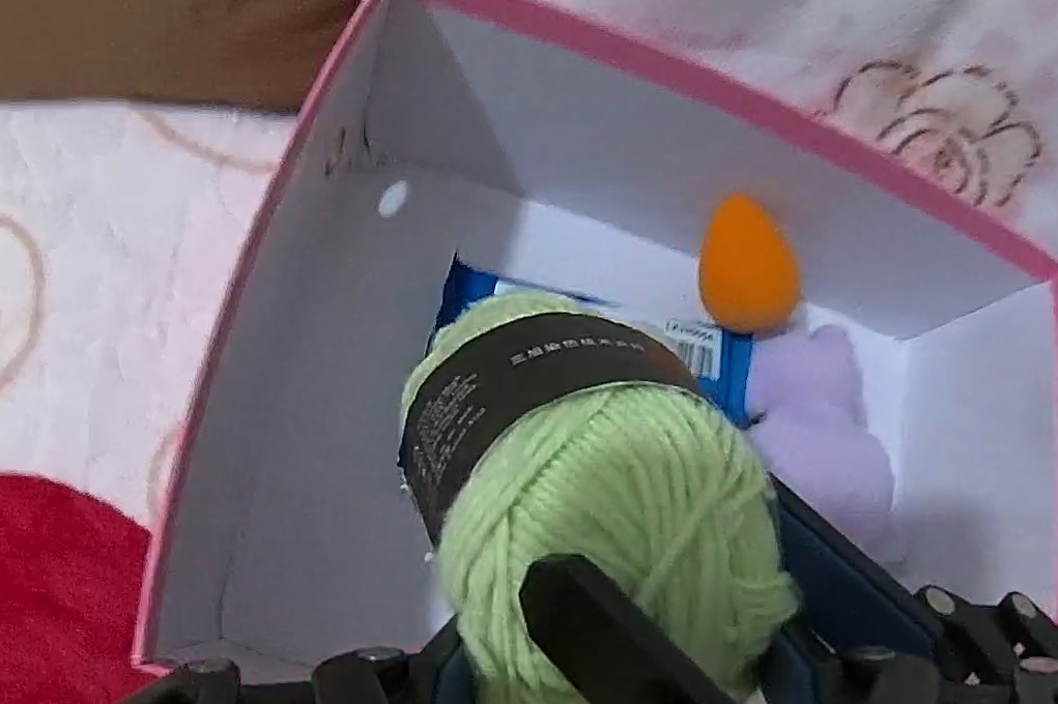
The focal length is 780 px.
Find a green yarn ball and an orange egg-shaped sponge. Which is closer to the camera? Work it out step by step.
Green yarn ball: at (640, 481), depth ≈ 12.6 cm
Orange egg-shaped sponge: at (749, 271), depth ≈ 28.6 cm
Comparison: 12.6 < 28.6
Closer to the camera: green yarn ball
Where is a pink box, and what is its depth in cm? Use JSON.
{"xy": [473, 121], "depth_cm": 26.0}
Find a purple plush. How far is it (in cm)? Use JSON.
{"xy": [812, 439], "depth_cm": 29.9}
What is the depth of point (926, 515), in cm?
32.9
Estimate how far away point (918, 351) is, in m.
0.36
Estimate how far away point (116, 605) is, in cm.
21.5
